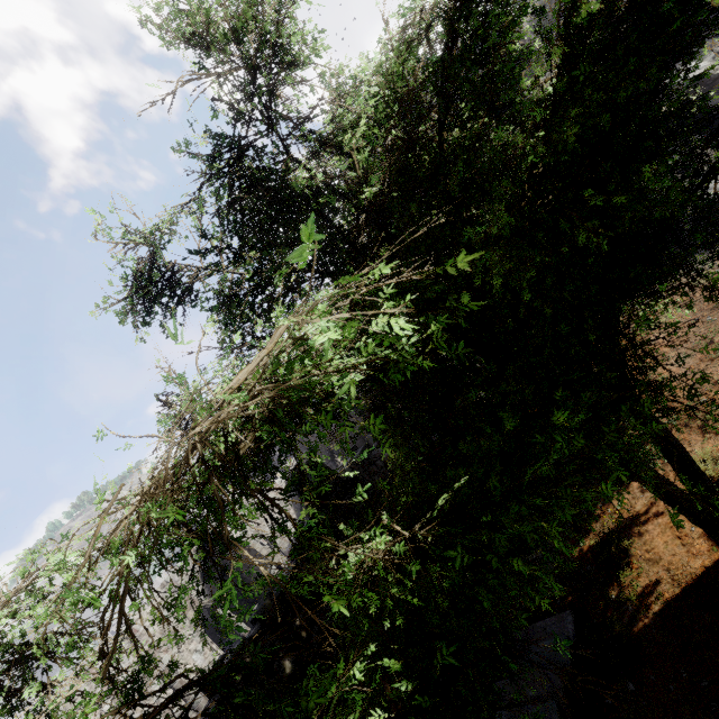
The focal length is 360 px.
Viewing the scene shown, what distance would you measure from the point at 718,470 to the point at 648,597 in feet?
10.5

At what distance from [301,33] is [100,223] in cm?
349

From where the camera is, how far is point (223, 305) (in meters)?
5.30

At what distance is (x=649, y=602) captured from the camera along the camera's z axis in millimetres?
7355

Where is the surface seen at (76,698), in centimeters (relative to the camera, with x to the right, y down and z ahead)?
(-1382, 1656, 1758)

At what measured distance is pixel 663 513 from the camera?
8320 millimetres

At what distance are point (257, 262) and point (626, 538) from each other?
10275 mm

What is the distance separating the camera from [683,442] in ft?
29.8

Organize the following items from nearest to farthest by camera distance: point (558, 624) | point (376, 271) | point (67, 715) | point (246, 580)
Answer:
point (376, 271)
point (67, 715)
point (558, 624)
point (246, 580)

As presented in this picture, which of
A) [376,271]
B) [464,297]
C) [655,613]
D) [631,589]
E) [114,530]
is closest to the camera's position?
[464,297]

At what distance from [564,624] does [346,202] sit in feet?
33.4

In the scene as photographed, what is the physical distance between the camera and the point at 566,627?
820 cm

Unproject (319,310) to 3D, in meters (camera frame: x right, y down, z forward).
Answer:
(-0.19, -0.23, 1.72)

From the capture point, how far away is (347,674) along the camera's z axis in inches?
91.5

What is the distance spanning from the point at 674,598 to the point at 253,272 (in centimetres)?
987

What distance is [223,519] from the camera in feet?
4.87

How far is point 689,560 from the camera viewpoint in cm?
728

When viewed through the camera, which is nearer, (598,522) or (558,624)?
(558,624)

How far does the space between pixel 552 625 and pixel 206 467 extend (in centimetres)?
1044

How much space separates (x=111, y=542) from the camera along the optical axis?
6.64 feet

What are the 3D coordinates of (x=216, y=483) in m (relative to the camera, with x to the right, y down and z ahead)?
(-0.64, 0.56, 1.62)

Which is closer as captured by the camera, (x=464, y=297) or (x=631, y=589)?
(x=464, y=297)

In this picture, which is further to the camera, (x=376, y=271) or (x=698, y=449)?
(x=698, y=449)
